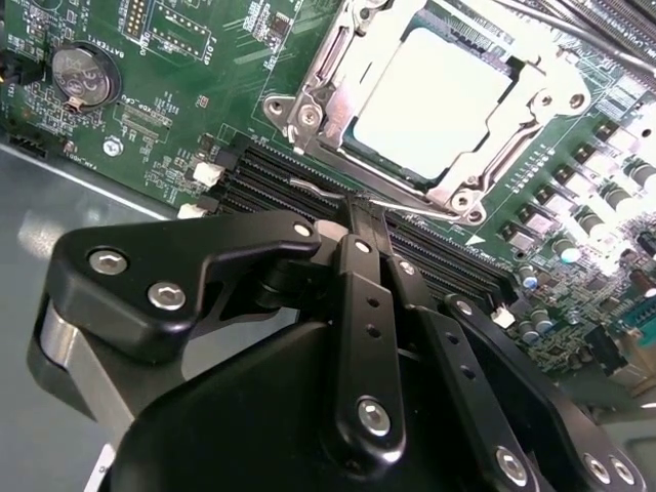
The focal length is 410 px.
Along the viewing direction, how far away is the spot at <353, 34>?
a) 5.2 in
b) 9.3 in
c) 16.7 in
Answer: a)
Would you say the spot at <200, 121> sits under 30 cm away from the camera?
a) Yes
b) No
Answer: a)
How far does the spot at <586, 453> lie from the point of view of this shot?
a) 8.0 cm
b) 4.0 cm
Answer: a)
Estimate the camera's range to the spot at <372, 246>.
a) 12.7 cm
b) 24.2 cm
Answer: a)
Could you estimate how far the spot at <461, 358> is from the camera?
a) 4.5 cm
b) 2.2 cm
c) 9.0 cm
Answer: c)
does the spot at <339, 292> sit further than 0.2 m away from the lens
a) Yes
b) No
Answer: b)
